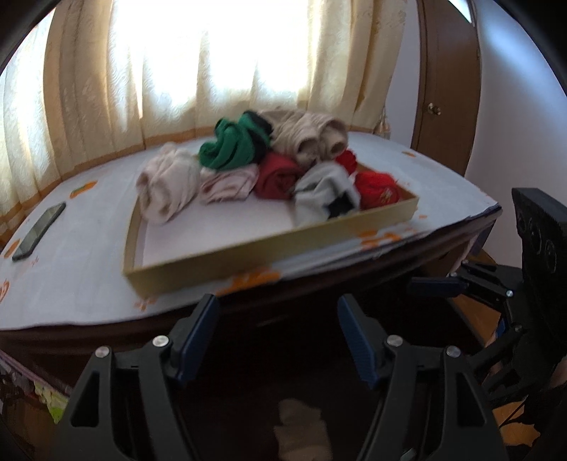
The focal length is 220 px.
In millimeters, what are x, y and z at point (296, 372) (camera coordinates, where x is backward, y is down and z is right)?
(-235, 163, 24)

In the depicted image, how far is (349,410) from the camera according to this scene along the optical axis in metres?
0.191

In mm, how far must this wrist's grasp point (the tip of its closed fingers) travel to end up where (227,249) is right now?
46

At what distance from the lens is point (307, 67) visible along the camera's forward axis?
505 mm

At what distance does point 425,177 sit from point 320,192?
12.92 inches

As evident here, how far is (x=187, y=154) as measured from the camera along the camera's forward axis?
22.5 centimetres

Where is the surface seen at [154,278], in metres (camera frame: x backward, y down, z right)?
(-0.129, 0.025, -0.083)

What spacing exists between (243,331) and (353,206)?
142mm

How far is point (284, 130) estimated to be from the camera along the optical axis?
0.835 feet

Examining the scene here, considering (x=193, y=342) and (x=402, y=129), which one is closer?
(x=193, y=342)

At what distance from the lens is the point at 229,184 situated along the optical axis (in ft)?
0.748

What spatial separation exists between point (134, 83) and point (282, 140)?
1.608 ft

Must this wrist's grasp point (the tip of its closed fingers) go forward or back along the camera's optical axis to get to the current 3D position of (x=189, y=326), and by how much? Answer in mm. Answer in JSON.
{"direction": "back", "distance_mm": 49}

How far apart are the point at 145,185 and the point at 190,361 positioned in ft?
0.590

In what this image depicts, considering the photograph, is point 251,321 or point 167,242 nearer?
point 251,321

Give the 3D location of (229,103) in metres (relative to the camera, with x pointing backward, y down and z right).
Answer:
(-0.513, -0.394, -0.135)

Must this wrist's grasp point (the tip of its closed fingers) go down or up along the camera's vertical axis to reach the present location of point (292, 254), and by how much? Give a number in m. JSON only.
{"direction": "up", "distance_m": 0.025}

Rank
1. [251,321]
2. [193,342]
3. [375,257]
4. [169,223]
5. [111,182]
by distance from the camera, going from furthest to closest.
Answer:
[111,182]
[169,223]
[375,257]
[251,321]
[193,342]

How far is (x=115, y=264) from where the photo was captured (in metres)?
0.158

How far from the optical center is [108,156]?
1.511 feet

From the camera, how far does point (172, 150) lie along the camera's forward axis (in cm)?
22.4

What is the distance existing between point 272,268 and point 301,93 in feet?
2.081

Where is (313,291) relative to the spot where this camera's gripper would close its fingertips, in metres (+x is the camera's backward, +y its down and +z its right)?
(-0.029, 0.003, 0.027)

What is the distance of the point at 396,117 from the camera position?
2.432 feet

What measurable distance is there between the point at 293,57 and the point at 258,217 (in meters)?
0.586

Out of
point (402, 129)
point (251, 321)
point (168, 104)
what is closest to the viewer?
point (251, 321)
